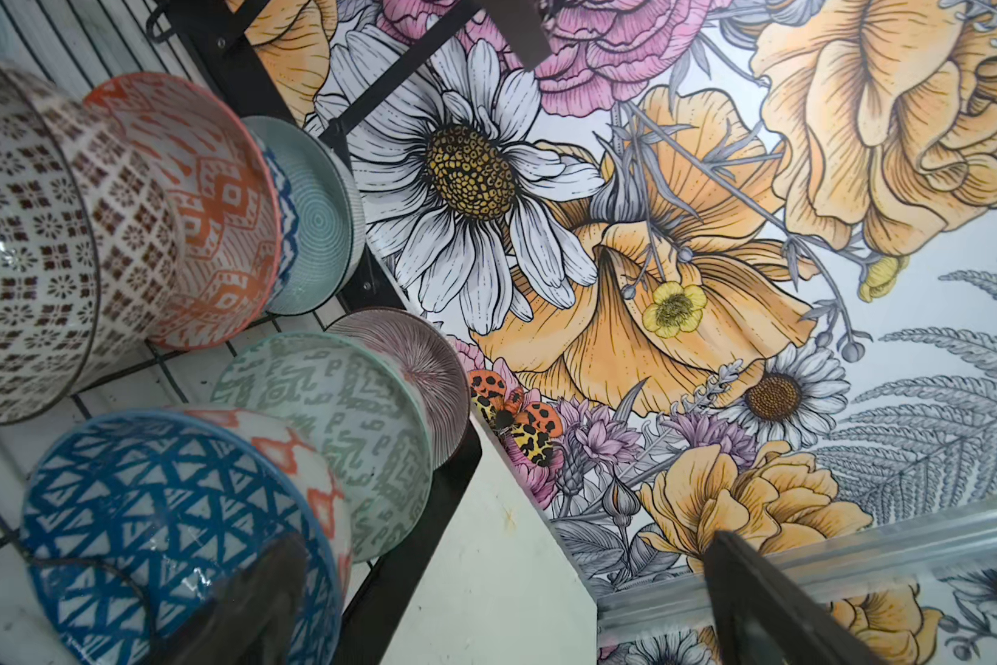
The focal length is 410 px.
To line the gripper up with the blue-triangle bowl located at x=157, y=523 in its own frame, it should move 15.2 centimetres left and 6.6 centimetres down.
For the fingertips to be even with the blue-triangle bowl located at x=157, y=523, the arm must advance 6.3 centimetres.
